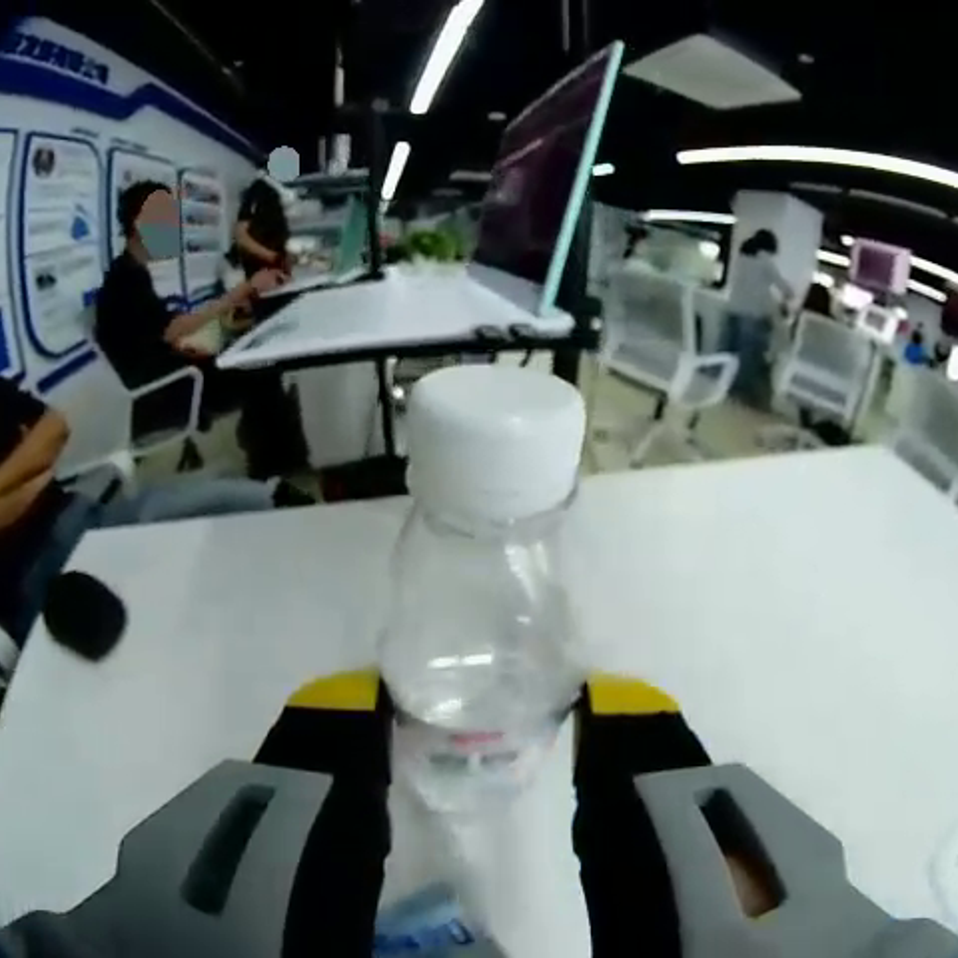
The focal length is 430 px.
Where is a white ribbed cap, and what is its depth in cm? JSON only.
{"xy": [491, 430], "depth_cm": 6.3}
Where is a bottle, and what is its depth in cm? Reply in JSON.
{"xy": [479, 653], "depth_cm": 8.2}
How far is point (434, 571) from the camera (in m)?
0.080
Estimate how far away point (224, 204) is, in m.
2.679
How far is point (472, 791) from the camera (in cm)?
11.7
